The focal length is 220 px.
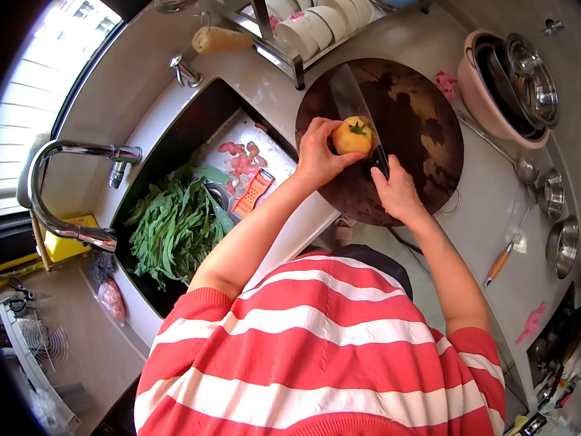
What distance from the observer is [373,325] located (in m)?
0.208

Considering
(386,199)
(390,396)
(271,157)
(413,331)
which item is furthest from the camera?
(271,157)

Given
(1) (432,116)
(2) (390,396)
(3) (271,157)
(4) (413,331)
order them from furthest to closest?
(3) (271,157)
(1) (432,116)
(4) (413,331)
(2) (390,396)

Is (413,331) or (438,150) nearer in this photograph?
(413,331)

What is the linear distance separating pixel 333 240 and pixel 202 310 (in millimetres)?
1045

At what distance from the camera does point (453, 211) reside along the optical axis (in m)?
0.420

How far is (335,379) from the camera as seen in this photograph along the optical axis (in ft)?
0.471

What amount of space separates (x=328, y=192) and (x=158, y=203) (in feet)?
1.754

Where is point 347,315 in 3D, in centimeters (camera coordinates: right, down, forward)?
(6.4, 11.3, 23.5)

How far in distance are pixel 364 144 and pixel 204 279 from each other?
0.322 m

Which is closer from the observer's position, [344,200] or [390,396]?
[390,396]

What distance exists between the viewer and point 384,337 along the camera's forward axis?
0.613 feet

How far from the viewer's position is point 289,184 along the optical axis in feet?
1.121

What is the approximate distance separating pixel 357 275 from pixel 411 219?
0.394ft

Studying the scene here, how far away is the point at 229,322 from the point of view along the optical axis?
0.215 meters

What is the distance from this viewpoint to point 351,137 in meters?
0.346

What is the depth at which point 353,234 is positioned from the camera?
122.9cm

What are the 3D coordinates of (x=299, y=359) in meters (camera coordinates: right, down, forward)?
(0.004, 0.116, 0.157)

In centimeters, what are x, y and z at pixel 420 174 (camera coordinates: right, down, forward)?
(25.8, -9.1, 38.8)

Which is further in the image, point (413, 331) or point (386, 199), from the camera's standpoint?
point (386, 199)

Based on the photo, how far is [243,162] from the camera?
69.2cm

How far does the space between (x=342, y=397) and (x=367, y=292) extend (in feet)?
0.591

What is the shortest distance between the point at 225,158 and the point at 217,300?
55.4cm
